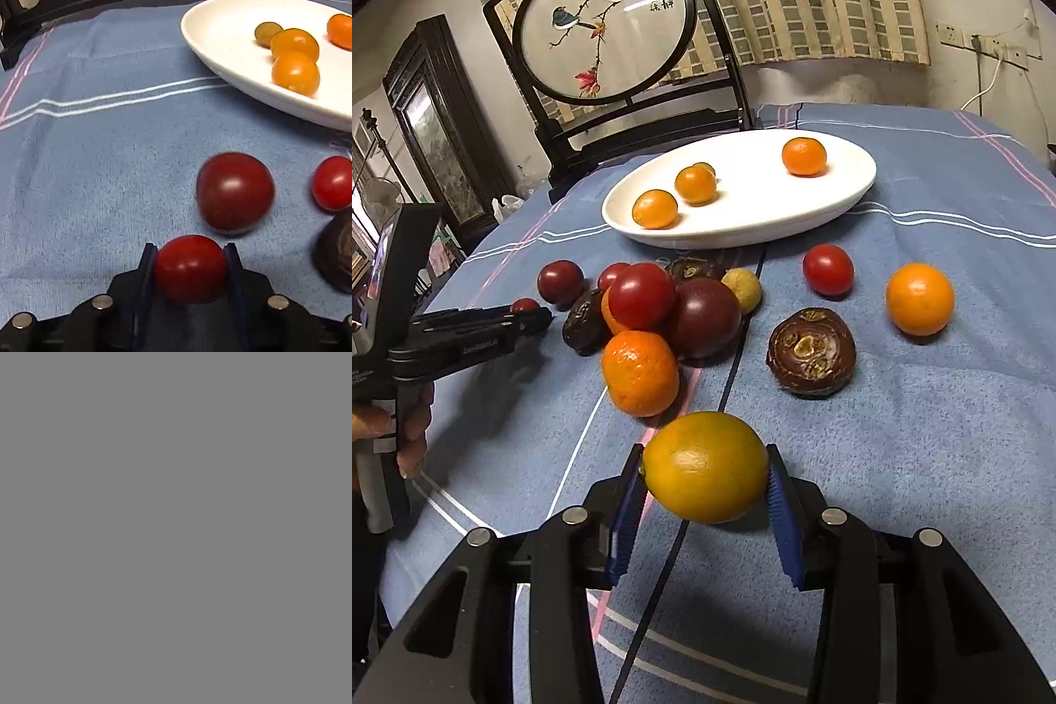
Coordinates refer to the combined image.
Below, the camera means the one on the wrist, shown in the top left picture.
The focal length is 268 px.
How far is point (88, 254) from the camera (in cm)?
13.0
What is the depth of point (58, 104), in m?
0.203
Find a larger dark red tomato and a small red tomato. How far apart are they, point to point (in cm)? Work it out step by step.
Larger dark red tomato: pixel (234, 192), depth ≈ 11.0 cm
Small red tomato: pixel (191, 267), depth ≈ 9.9 cm
Difference in the image plane ≈ 3.4 cm
Depth difference = 11.0 - 9.9 = 1.1 cm
Total distance = sqrt(difference in the image plane^2 + depth difference^2) = sqrt(3.4^2 + 1.1^2) = 3.6 cm
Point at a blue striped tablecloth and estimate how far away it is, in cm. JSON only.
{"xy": [88, 170], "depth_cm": 16.1}
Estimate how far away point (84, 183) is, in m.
0.155
